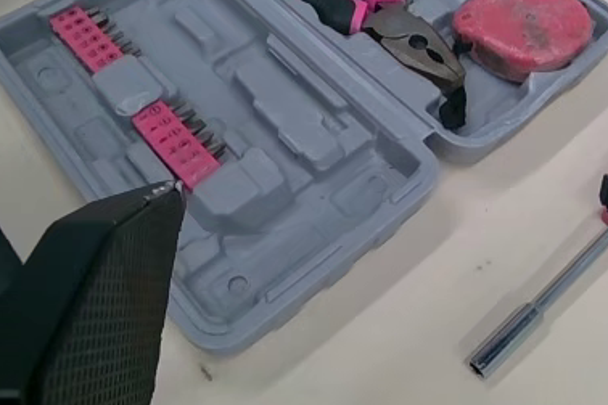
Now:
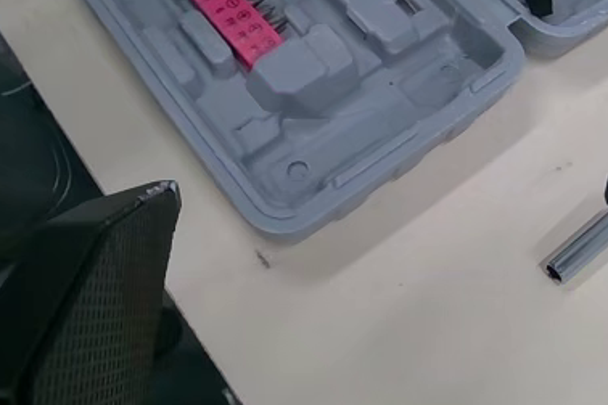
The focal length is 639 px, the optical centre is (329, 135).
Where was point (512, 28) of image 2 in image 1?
[427, 141]
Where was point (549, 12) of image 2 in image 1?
[462, 123]
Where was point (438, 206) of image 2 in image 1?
[368, 311]
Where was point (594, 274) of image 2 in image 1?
[514, 367]
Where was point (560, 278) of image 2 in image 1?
[482, 374]
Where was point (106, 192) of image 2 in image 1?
hidden
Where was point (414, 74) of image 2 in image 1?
[341, 188]
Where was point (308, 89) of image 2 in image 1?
[243, 209]
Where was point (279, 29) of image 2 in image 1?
[216, 155]
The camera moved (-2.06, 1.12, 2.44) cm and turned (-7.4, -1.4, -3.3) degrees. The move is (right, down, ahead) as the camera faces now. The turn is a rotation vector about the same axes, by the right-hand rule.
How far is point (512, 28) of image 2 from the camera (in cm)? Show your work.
Same point in image 1: (427, 141)
Lens distortion: small
Corrected for the turn = (427, 141) rotated by (7.4, 1.4, 3.3) degrees = (446, 64)
Parallax in x = 446 - 512 = -66 px
Pixels from centre = 446 - 329 = 117 px
Depth = (focal length * move right - pixels from centre * move ahead) / parallax = (639 * (-2.06) - 117 * 2.44) / (-66) = (-1316.34 - 285.48) / (-66) = -1601.82 / (-66) = 24.3 cm
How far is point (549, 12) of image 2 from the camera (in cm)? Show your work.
Same point in image 1: (462, 123)
Lens distortion: small
Corrected for the turn = (462, 123) rotated by (7.4, 1.4, 3.3) degrees = (483, 48)
Parallax in x = 483 - 549 = -66 px
Pixels from centre = 483 - 329 = 154 px
Depth = (focal length * move right - pixels from centre * move ahead) / parallax = (639 * (-2.06) - 154 * 2.44) / (-66) = (-1316.34 - 375.76) / (-66) = -1692.1 / (-66) = 25.6 cm
